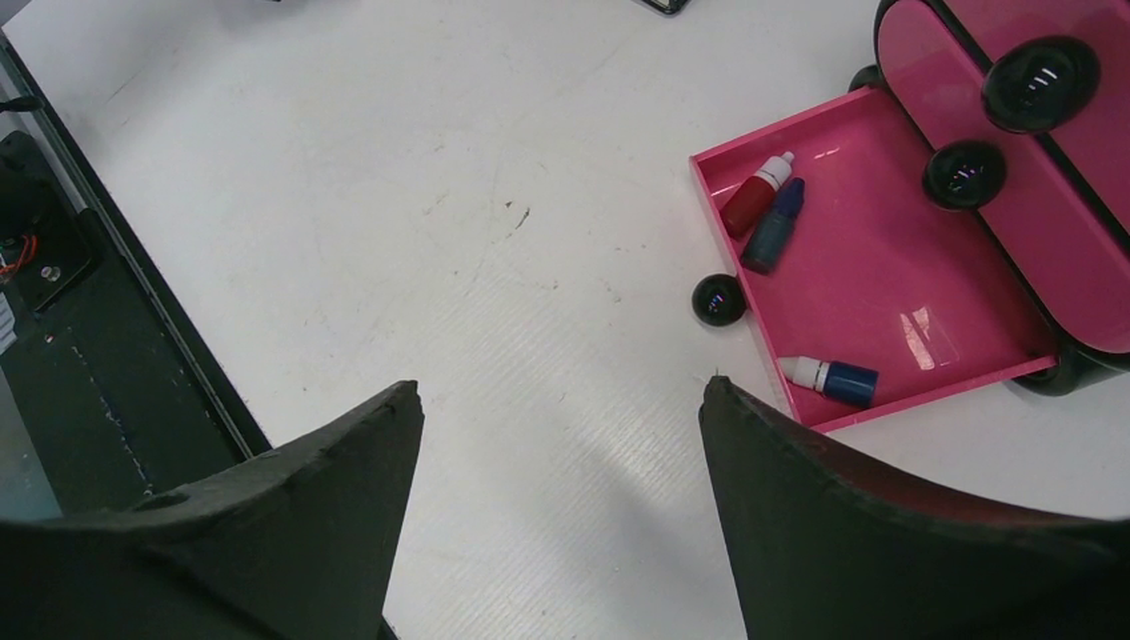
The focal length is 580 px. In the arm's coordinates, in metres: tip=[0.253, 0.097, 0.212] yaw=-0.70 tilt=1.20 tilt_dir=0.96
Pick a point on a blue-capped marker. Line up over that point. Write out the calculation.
Blue-capped marker: at (762, 252)
Where the gripper would land: (641, 456)
Offset right in the picture ≈ 0.075 m
Offset up in the picture ≈ 0.109 m
Picture right, in the arm's axes = (cos(yaw), sin(yaw)) = (cos(-0.70), sin(-0.70)) = (0.765, -0.644)
Picture up, in the arm's axes = (-sin(yaw), cos(yaw)) = (0.644, 0.765)
Move = offset right × picture right + offset up × picture up = 0.075 × (0.765, -0.644) + 0.109 × (0.644, 0.765) = (0.128, 0.035) m
Goal = tip + move = (0.253, 0.097) + (0.128, 0.035) = (0.381, 0.132) m
Distance to move = √(0.128² + 0.035²) = 0.133 m
Lined up already (within 0.02 m)? 0.133 ≥ 0.02, so no
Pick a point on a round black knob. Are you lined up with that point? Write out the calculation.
Round black knob: at (1041, 80)
Where the gripper would land: (641, 456)
Offset right in the picture ≈ 0.151 m
Offset up in the picture ≈ 0.103 m
Picture right, in the arm's axes = (cos(yaw), sin(yaw)) = (cos(-0.70), sin(-0.70)) = (0.765, -0.644)
Picture up, in the arm's axes = (-sin(yaw), cos(yaw)) = (0.644, 0.765)
Move = offset right × picture right + offset up × picture up = 0.151 × (0.765, -0.644) + 0.103 × (0.644, 0.765) = (0.182, -0.018) m
Goal = tip + move = (0.253, 0.097) + (0.182, -0.018) = (0.435, 0.079) m
Distance to move = √(0.182² + (-0.018)²) = 0.183 m
Lined up (within 0.02 m)? 0.183 ≥ 0.02, so no
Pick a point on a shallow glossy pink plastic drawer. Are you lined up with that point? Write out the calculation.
Shallow glossy pink plastic drawer: at (892, 294)
Where the gripper would land: (641, 456)
Offset right in the picture ≈ 0.143 m
Offset up in the picture ≈ 0.084 m
Picture right, in the arm's axes = (cos(yaw), sin(yaw)) = (cos(-0.70), sin(-0.70)) = (0.765, -0.644)
Picture up, in the arm's axes = (-sin(yaw), cos(yaw)) = (0.644, 0.765)
Move = offset right × picture right + offset up × picture up = 0.143 × (0.765, -0.644) + 0.084 × (0.644, 0.765) = (0.163, -0.028) m
Goal = tip + move = (0.253, 0.097) + (0.163, -0.028) = (0.416, 0.069) m
Distance to move = √(0.163² + (-0.028)²) = 0.165 m
Lined up (within 0.02 m)? 0.165 ≥ 0.02, so no
